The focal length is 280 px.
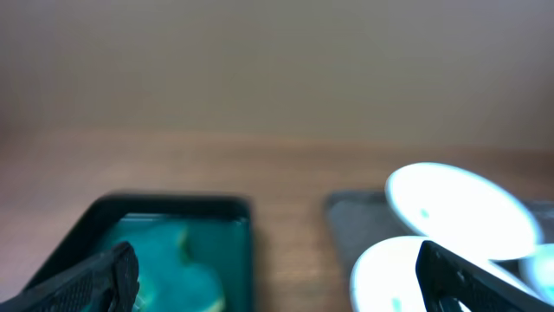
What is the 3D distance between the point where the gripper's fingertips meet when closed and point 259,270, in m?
0.231

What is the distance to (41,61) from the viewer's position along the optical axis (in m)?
0.507

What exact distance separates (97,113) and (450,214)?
66.5cm

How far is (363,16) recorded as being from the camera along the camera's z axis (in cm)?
52.0

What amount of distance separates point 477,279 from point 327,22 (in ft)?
1.749

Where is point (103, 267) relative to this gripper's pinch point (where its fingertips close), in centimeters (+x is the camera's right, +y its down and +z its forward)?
(-4.8, -0.3, -1.8)

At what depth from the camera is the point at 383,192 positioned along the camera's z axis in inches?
17.65

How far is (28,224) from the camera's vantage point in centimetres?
33.4

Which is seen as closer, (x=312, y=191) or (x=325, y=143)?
(x=312, y=191)

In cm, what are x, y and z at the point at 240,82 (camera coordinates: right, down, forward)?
(-7.6, -14.8, 56.1)

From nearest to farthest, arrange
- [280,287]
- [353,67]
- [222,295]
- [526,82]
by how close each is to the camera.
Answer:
[222,295] < [280,287] < [353,67] < [526,82]

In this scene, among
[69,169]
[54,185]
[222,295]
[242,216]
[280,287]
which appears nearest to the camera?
[222,295]

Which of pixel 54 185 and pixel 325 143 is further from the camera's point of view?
pixel 325 143

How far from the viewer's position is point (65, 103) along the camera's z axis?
548 mm

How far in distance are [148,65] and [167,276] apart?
412 millimetres

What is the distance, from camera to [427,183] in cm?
45.7

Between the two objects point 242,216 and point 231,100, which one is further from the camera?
point 231,100

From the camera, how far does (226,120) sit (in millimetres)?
599

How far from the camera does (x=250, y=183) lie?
17.93 inches

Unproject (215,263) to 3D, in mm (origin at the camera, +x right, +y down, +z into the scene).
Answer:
(-68, 115, 303)

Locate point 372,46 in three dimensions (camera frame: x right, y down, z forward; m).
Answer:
(0.185, -0.217, 0.549)

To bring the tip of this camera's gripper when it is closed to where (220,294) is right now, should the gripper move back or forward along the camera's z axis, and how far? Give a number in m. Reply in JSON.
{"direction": "forward", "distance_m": 0.174}

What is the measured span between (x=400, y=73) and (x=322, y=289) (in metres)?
0.474

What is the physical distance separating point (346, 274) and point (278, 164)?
9.86 inches

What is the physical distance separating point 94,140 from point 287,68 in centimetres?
40.1

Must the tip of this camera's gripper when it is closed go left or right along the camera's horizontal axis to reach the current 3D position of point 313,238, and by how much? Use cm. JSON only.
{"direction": "right", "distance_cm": 4.6}

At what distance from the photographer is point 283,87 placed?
1.883ft
